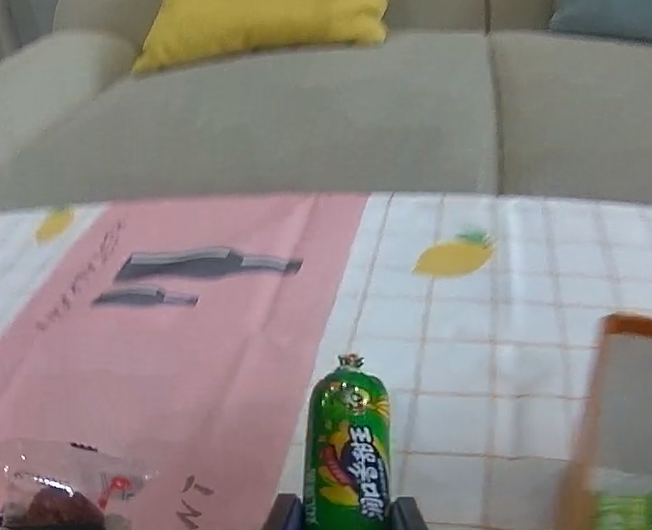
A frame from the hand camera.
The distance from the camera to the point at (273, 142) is 723 mm.
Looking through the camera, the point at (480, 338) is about 418 mm away.
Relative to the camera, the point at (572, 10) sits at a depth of 969 mm.
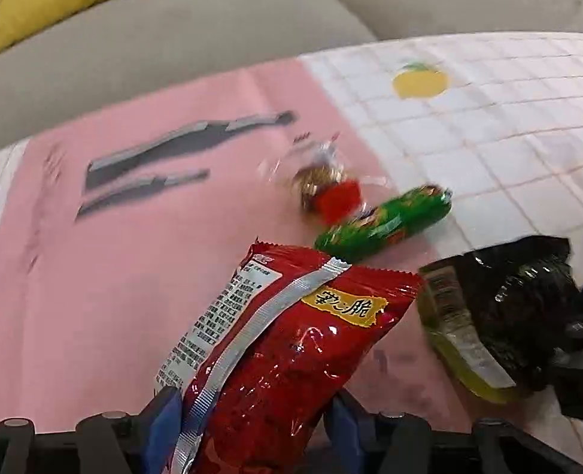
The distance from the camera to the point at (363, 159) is 302 mm.
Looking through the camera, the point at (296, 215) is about 269 mm away.
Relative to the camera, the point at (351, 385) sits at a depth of 191 mm.
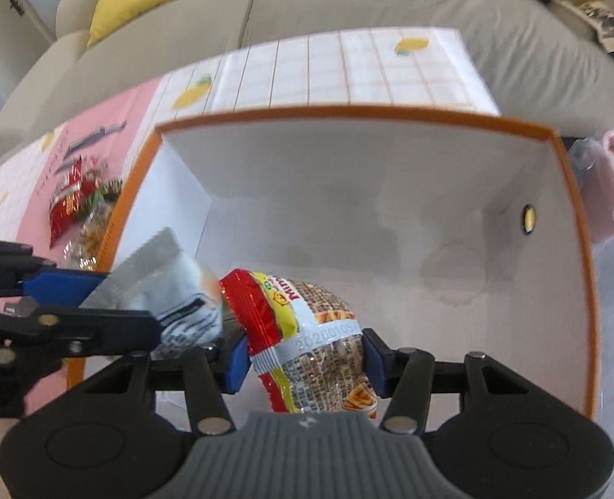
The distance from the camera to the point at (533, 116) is 503 mm.
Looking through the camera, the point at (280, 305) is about 119 mm away.
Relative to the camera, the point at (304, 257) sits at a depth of 274 mm.
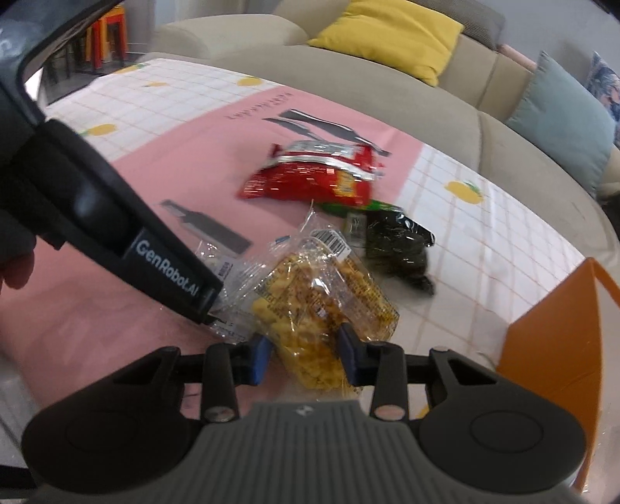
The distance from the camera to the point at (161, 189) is 256 mm.
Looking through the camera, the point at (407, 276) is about 237 mm away.
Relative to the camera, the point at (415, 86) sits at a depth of 651 mm.
